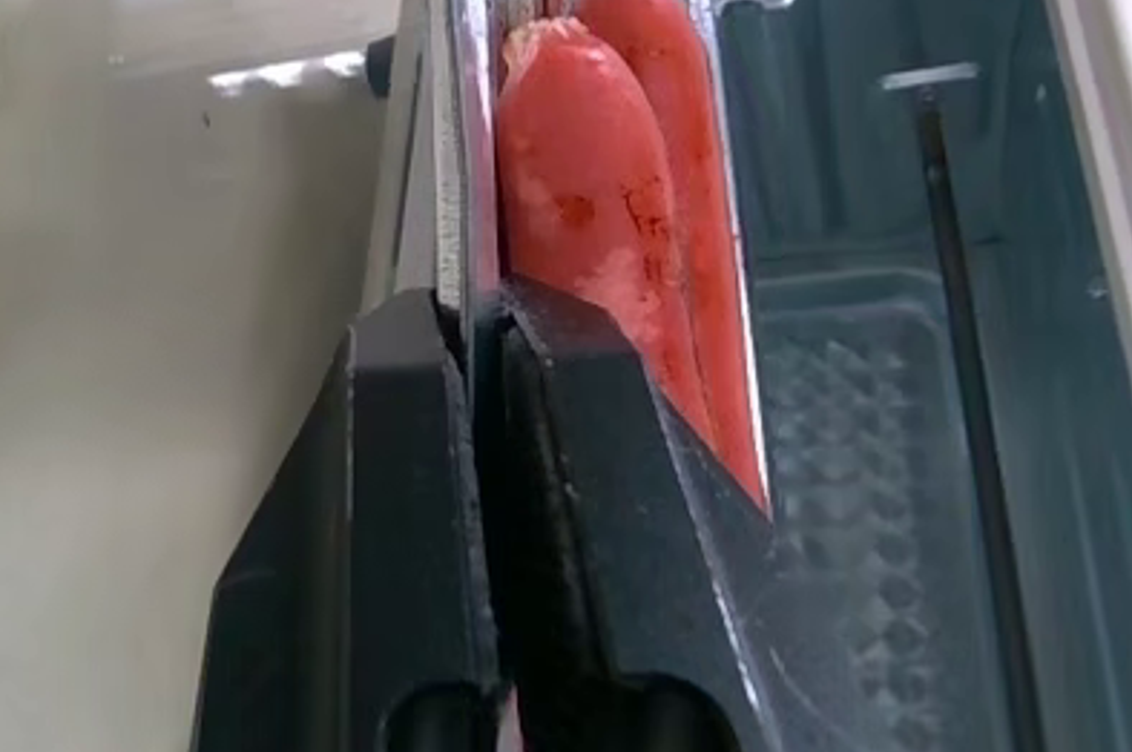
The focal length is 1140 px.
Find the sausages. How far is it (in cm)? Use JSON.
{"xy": [599, 193], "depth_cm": 10.2}
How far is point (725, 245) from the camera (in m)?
0.129
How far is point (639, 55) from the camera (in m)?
0.120
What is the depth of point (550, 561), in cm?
6.4
